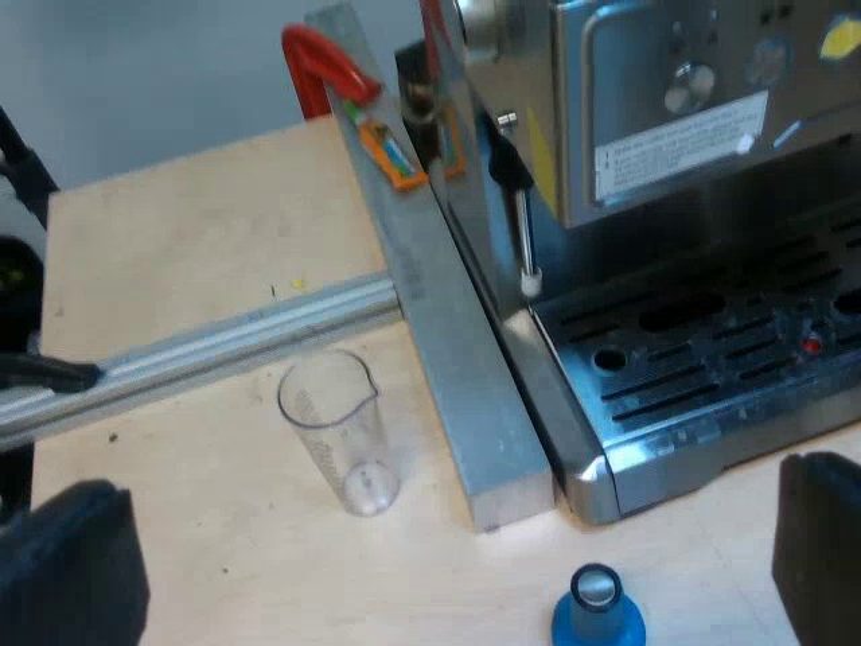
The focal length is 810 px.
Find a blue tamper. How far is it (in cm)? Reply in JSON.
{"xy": [596, 613], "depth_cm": 39.4}
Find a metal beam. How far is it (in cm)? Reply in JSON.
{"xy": [451, 364], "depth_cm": 52.0}
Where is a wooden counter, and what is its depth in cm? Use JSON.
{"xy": [202, 229], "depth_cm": 71.6}
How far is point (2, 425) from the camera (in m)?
0.582
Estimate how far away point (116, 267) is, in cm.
70.3
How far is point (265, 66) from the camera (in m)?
1.288
